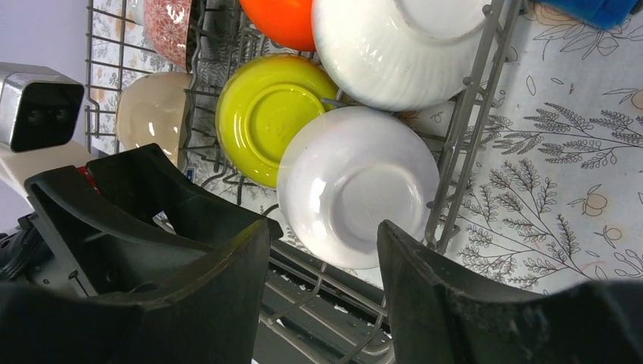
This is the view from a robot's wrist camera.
From the fingertips, how far forward (along the gripper axis) is the white bowl located at [358, 178]? A rough figure will do. -> 4 cm ahead.
Sideways, where's the dish rack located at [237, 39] compared to the fingertips? A rough figure will do. -> About 10 cm to the left, I think.
you're the gripper. is the orange bowl located at [280, 17] less than 10 cm from your fingertips? -> nope
